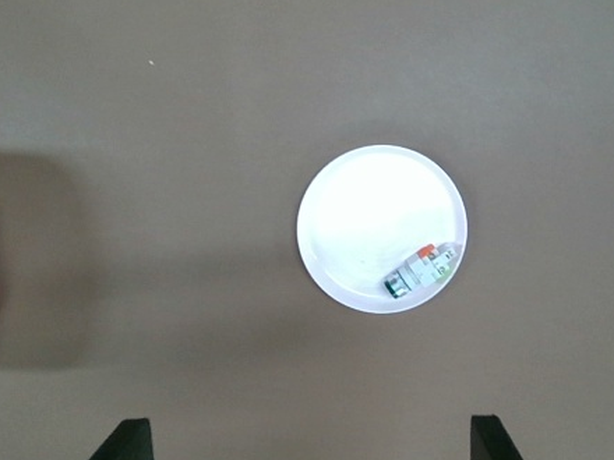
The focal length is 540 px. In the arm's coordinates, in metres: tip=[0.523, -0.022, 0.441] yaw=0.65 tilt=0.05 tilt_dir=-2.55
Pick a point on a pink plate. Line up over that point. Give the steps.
Pink plate: pixel (359, 229)
Where the gripper would land: (354, 239)
Offset right in the image ≈ 0.006 m
Offset up in the image ≈ 0.011 m
Image right, in the arm's axes = (cos(yaw), sin(yaw)) = (cos(0.65), sin(0.65)) = (0.796, 0.605)
Image up, in the arm's axes = (-sin(yaw), cos(yaw)) = (-0.605, 0.796)
Move = offset right · image right + offset up · image up = 0.006 · (0.796, 0.605) + 0.011 · (-0.605, 0.796) = (-0.002, 0.012) m
Target = tip + move = (0.523, -0.022) + (-0.002, 0.012) = (0.521, -0.010) m
Length of the move = √((-0.002)² + 0.012²) = 0.012 m
Lined up before moving (within 0.02 m)? 0.012 < 0.02, so yes
